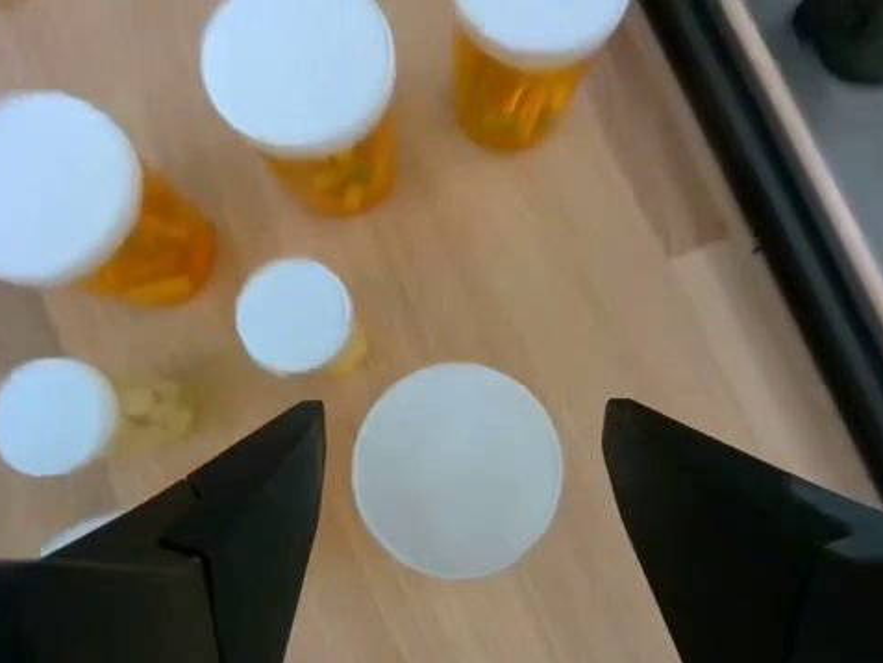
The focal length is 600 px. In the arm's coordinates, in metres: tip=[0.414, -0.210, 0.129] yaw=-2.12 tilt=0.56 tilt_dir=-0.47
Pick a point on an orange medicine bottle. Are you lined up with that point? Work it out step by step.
Orange medicine bottle: at (456, 469)
Where the gripper would land: (480, 436)
Error right in the picture: about -0.005 m
Error up in the picture: about -0.007 m
Picture right, in the arm's axes = (cos(yaw), sin(yaw)) = (cos(-2.12), sin(-2.12)) = (-0.522, -0.853)
Picture up, in the arm's axes = (-sin(yaw), cos(yaw)) = (0.853, -0.522)
Move = error right * picture right + error up * picture up = -0.005 * (-0.522, -0.853) + (-0.007) * (0.853, -0.522) = (-0.003, 0.008) m
New position = tip + move = (0.414, -0.210) + (-0.003, 0.008) = (0.411, -0.202) m
Distance to move = sqrt((-0.003)^2 + 0.008^2) = 0.009 m
Lined up (within 0.02 m)? 0.009 < 0.02, so yes
